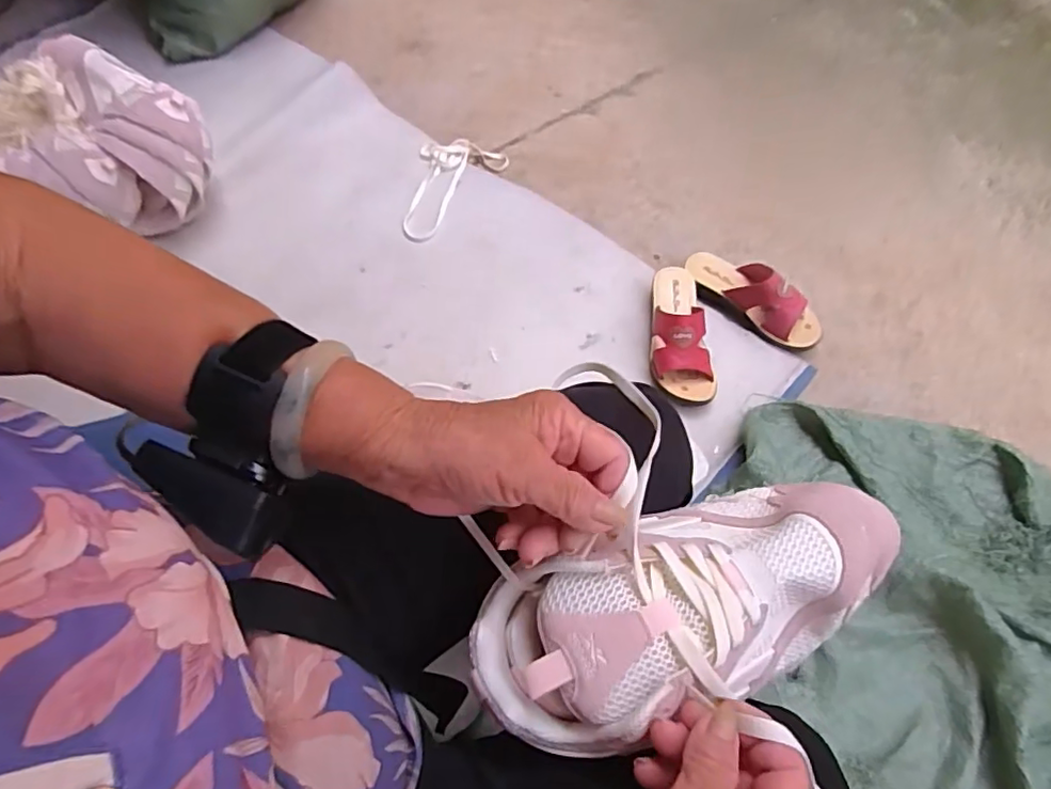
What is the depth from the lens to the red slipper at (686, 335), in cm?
90.2
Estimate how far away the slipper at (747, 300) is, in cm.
92.8
